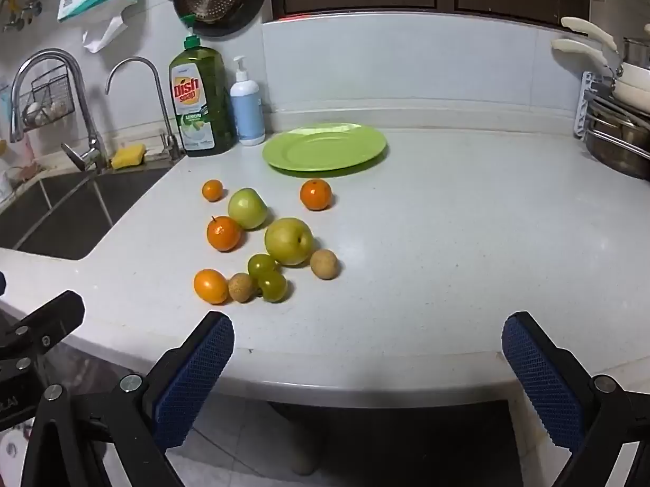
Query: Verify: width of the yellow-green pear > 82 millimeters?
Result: No.
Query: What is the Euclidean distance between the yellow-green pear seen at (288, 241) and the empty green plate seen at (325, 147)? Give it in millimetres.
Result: 320 millimeters.
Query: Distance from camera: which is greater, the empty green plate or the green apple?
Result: The empty green plate.
